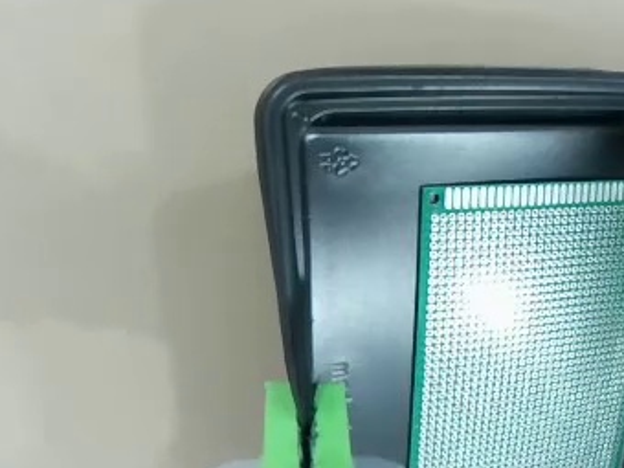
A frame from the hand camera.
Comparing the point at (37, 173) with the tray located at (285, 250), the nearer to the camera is the tray located at (285, 250).
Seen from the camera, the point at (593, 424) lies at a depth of 18.4 cm.
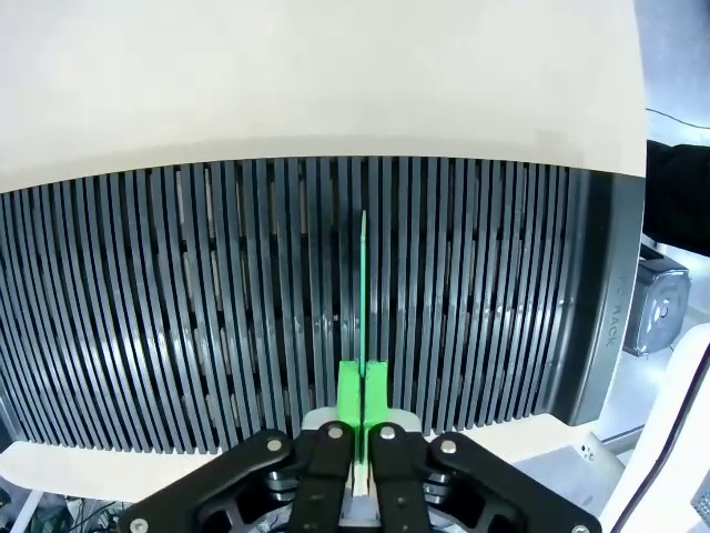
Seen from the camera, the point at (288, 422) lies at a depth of 23.5 cm.
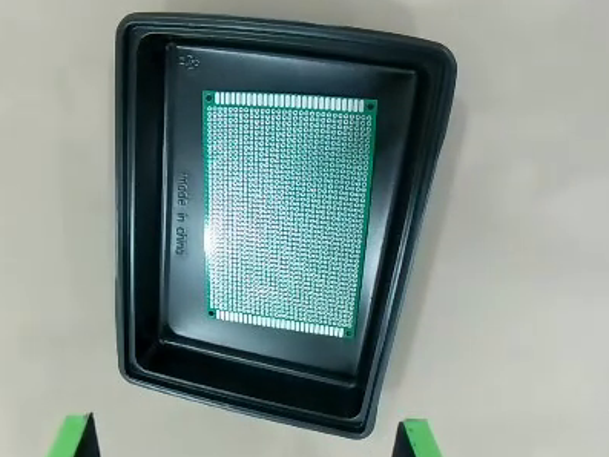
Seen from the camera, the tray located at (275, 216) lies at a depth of 26.3 cm.
